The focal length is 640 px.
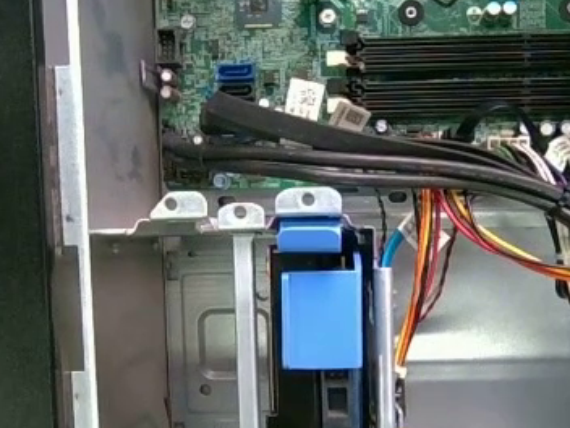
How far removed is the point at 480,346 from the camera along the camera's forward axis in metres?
0.32

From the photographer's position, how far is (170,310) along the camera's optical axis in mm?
329

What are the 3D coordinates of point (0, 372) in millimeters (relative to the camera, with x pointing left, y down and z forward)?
(70, 39, 158)

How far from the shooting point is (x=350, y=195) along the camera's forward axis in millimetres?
315

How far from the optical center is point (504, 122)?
29.8 cm

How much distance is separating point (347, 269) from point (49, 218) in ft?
0.25

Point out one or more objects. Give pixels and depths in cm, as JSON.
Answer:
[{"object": "motherboard", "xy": [447, 7], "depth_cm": 31.0}, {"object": "drive cage", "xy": [214, 362], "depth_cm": 32.6}]

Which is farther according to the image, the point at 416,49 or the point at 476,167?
the point at 416,49

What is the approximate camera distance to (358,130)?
25.5cm

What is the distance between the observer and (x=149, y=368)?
29.3 centimetres

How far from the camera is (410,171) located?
9.52 inches

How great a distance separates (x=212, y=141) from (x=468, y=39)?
0.421ft

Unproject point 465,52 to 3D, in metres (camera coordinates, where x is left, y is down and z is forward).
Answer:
(-0.084, -0.074, 0.303)

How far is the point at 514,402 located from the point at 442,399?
3.7 cm

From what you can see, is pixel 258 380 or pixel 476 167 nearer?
pixel 258 380

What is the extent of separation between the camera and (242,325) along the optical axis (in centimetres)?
17.3

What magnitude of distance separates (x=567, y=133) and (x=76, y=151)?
0.22 metres

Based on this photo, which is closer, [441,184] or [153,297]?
[441,184]
